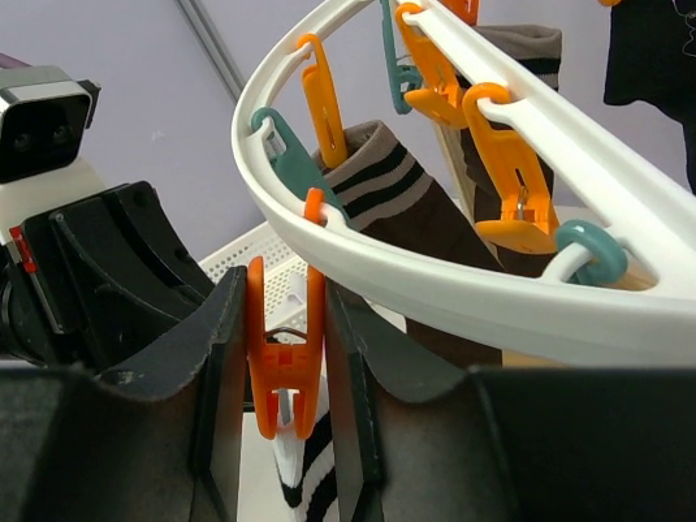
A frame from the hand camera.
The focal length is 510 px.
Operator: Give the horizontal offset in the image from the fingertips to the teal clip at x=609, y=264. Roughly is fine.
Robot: 6 centimetres right
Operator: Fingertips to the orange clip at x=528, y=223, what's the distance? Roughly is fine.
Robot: 8 centimetres
